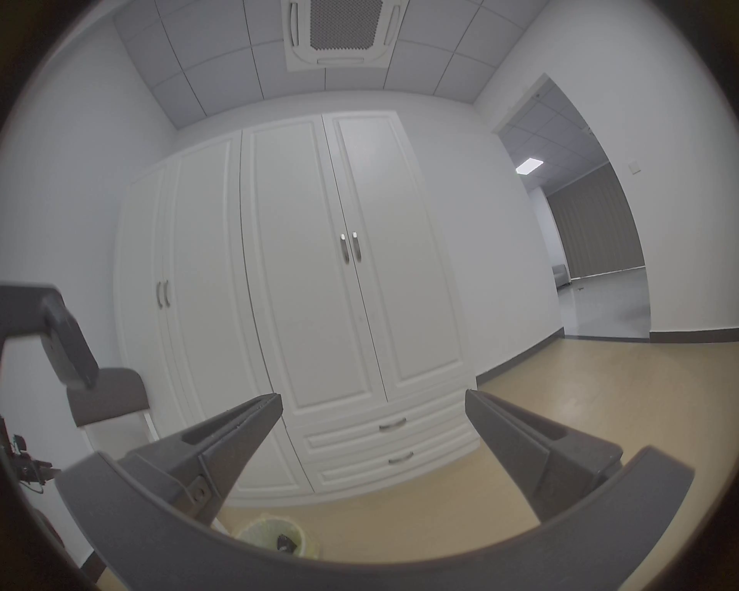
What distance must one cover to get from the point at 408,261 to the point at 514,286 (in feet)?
4.307

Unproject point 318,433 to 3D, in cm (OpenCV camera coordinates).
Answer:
(-19.4, 51.4, 64.5)

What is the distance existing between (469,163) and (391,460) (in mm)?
2235

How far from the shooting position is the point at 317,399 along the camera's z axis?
0.661 m

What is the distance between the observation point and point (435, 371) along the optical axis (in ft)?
2.436

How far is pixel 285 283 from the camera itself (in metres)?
0.675

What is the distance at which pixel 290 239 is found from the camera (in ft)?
2.263

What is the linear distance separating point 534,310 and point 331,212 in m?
1.891

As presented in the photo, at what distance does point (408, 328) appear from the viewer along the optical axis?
739 millimetres

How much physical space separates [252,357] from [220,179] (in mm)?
752

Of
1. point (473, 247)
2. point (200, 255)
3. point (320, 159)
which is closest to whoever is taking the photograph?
point (200, 255)

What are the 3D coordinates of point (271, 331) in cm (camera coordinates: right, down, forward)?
(-34.4, 12.3, 65.3)

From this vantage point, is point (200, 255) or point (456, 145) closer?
point (200, 255)

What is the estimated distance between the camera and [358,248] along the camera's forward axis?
0.731 meters

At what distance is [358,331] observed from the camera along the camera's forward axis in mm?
708

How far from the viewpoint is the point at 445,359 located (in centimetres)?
75.5

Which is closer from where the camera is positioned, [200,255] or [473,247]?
[200,255]

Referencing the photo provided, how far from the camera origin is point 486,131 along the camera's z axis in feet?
5.416

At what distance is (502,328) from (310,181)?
1667 mm

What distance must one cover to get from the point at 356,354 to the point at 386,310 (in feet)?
0.630

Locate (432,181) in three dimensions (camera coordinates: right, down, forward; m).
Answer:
(0.493, -0.905, 1.414)

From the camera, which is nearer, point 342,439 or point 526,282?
point 342,439

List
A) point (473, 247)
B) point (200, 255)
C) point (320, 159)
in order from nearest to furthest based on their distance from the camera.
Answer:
point (200, 255), point (320, 159), point (473, 247)
